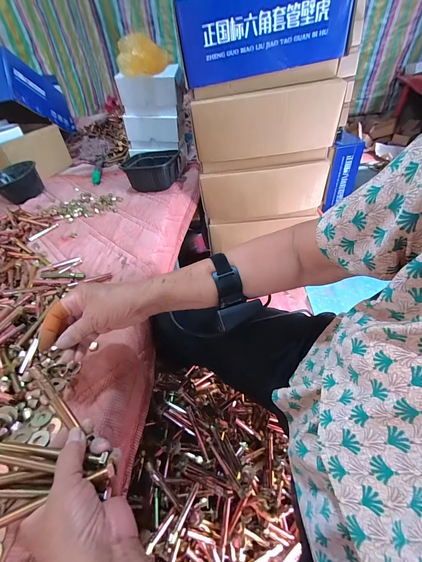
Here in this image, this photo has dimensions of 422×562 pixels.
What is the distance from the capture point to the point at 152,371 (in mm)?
467

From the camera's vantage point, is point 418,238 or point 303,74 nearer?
point 418,238

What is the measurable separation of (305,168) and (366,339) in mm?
628

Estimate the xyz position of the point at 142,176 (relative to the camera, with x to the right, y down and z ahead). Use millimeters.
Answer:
(-201, -306, 723)

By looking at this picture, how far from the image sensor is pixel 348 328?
0.280 meters

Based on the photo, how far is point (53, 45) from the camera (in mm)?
1389

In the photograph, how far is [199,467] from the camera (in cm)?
45.3

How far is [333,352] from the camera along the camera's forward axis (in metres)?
0.296

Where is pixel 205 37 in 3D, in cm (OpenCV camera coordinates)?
(-1.3, -55.3, 56.2)

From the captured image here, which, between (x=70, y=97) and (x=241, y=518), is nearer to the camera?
(x=241, y=518)

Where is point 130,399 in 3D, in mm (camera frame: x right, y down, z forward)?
(-126, 184, 385)

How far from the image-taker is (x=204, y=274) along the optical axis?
0.341m

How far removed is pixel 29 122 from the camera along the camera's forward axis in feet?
2.855

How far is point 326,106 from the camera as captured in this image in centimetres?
63.8

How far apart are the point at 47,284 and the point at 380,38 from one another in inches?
106.59

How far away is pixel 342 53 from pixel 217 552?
110.6 cm

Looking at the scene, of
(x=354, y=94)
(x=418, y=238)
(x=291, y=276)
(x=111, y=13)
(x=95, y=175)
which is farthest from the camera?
(x=354, y=94)

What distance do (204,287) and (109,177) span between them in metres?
0.781

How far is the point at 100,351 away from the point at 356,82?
2.606 meters

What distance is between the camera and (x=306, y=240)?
1.070 feet

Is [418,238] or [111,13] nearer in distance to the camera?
[418,238]

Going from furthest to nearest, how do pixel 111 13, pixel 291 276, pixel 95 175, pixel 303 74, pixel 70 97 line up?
pixel 111 13 > pixel 70 97 > pixel 95 175 > pixel 303 74 > pixel 291 276

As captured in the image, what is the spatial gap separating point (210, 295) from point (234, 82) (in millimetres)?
577
